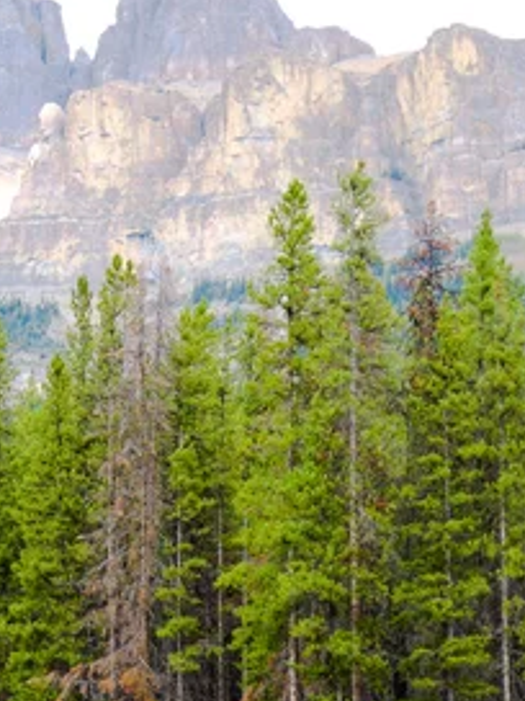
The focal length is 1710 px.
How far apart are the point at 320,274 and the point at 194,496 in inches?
289

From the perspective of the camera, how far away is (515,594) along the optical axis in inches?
1673

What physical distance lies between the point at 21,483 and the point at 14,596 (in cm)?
314

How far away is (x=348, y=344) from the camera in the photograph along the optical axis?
38461 mm

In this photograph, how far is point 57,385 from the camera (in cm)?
4663

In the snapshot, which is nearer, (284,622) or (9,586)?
(284,622)

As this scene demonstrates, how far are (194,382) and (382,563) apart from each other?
289 inches

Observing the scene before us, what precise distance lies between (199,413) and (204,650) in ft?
20.1

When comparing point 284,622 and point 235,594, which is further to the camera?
point 235,594

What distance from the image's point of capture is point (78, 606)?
144 feet

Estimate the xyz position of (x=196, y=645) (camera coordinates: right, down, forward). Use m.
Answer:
(-1.61, 7.30, 42.11)

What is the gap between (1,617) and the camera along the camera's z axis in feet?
149

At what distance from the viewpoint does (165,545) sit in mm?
43265

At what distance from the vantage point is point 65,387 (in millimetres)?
46859

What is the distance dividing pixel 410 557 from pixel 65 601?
9666mm

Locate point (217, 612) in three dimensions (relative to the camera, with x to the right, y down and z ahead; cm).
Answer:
(-124, 727, 4739)

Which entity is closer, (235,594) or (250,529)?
(250,529)

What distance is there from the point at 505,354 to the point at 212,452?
28.5 feet

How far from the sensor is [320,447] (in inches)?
1511

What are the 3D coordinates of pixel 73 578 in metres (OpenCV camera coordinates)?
(-4.96, 5.97, 44.55)

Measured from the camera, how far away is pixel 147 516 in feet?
137
